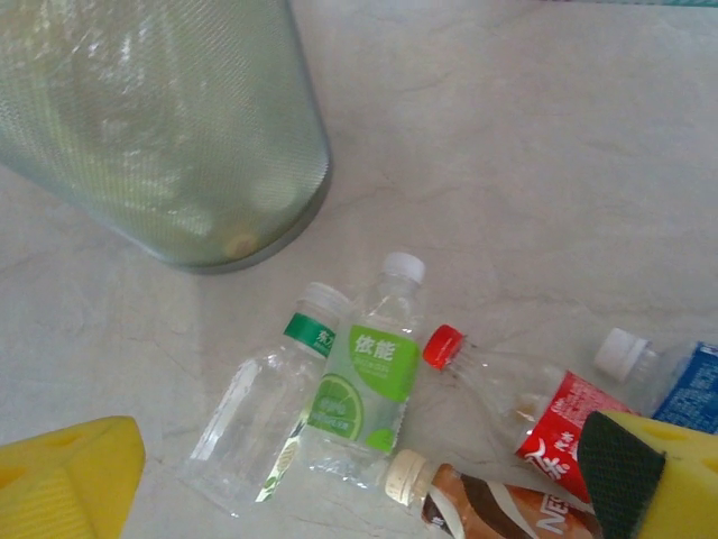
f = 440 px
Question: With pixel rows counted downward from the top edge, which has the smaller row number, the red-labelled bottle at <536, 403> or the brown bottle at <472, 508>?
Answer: the red-labelled bottle

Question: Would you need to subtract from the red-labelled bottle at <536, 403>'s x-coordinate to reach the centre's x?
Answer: yes

